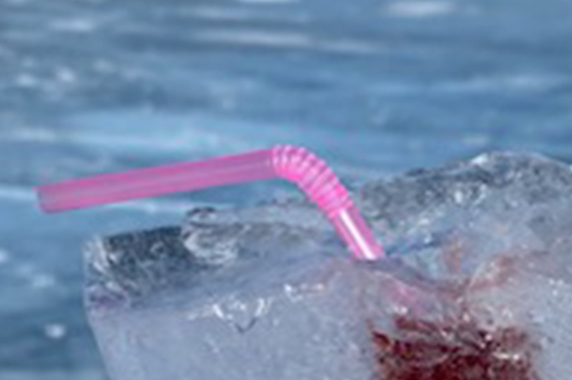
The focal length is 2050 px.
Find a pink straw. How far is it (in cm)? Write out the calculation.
Location: (219, 177)
Endpoints: (45, 186), (353, 200)
Size in pixels = sqrt((353 - 45)^2 + (200 - 186)^2) = 308 px
True size ≈ 7.3 cm
Depth = focal length * true size / size in pixels = 2050 * 7.3 / 308 = 48.6 cm
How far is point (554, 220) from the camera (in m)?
0.47
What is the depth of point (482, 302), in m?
0.45
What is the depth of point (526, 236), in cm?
46.4
